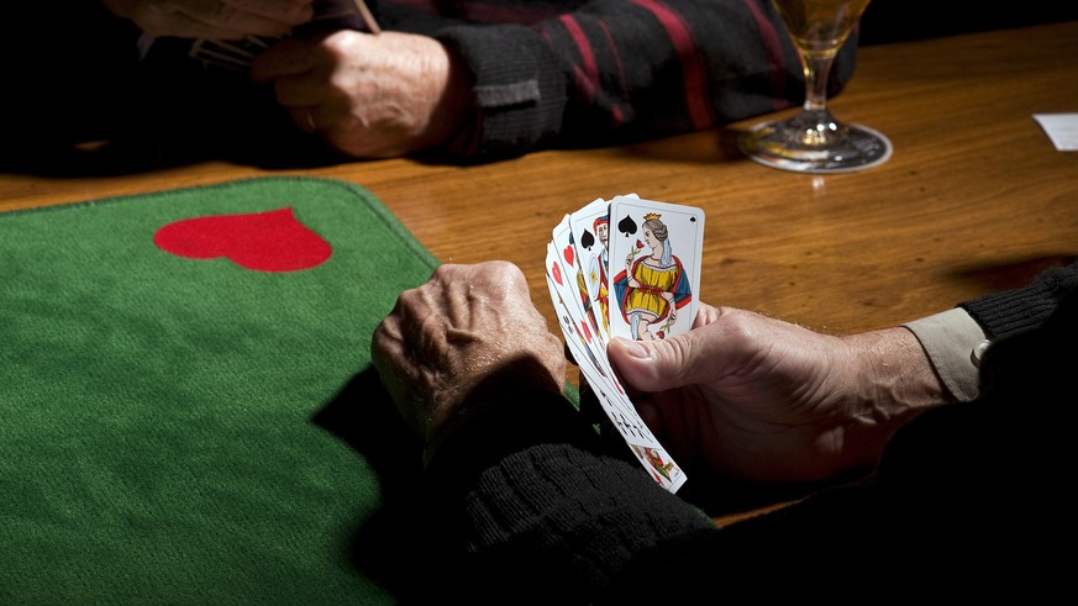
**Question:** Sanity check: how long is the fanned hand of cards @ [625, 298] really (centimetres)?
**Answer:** It's 16.8 centimetres long.

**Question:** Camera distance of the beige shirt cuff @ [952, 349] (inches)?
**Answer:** The depth is 43.7 inches.

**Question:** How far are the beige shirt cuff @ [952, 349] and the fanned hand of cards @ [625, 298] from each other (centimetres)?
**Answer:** 20.8 centimetres or so.

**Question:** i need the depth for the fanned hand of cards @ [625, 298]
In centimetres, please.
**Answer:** Approximately 106.3 centimetres.

